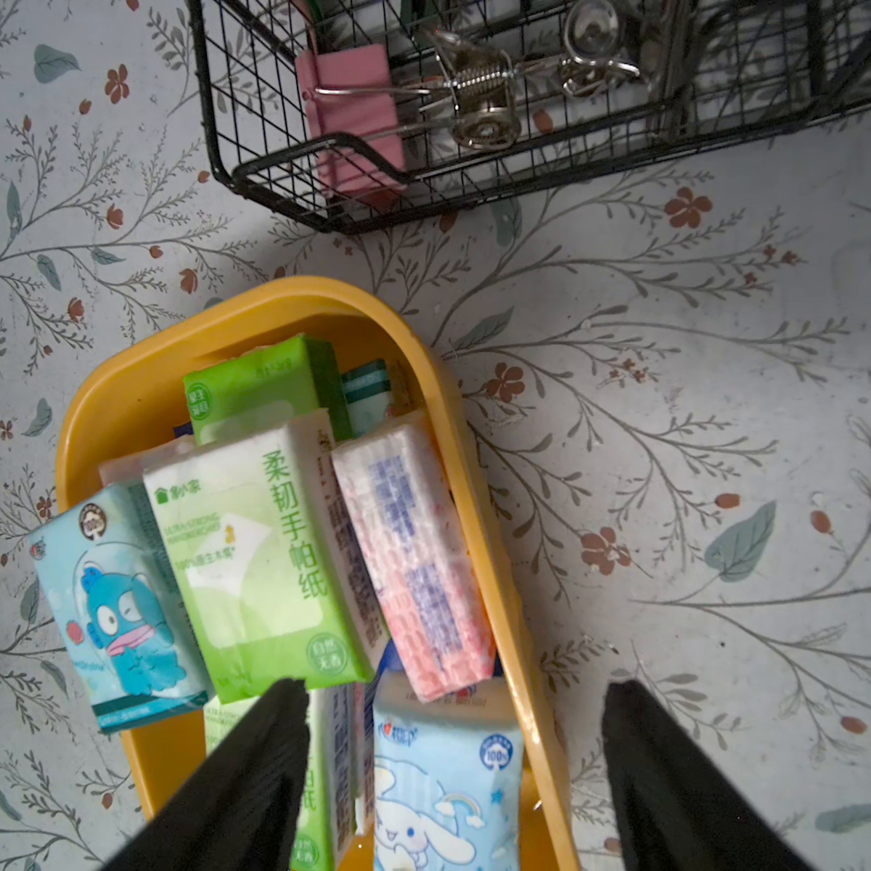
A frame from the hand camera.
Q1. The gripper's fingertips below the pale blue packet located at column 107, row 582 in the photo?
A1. Yep.

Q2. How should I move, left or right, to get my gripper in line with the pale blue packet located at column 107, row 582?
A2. Left.

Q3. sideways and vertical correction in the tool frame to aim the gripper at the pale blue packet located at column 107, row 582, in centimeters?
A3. 11.6 centimeters to the left / 2.6 centimeters down.

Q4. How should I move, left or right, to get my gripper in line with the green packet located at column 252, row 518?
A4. Left.

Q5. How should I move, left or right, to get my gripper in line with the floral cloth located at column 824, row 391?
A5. Right.

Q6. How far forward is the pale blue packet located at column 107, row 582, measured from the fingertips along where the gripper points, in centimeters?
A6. 5.8 centimeters.

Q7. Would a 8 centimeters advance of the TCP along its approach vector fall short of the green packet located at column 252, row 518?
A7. Nope.

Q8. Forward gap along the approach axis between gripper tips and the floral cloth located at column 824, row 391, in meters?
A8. 0.104 meters.

